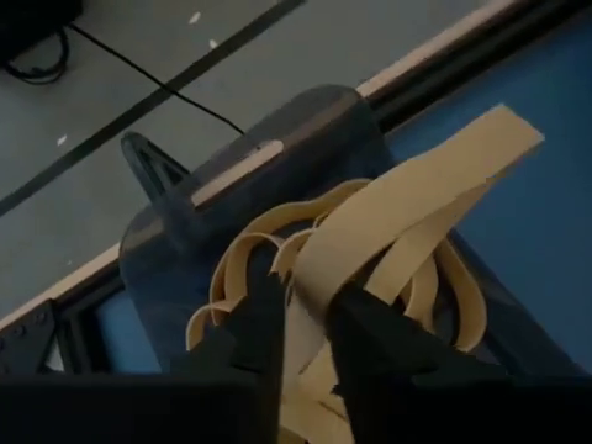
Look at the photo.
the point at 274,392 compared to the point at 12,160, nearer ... The point at 274,392
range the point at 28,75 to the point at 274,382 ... 216 centimeters
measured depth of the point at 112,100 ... 156 centimeters
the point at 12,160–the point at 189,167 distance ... 89 centimeters
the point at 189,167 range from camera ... 136 centimeters
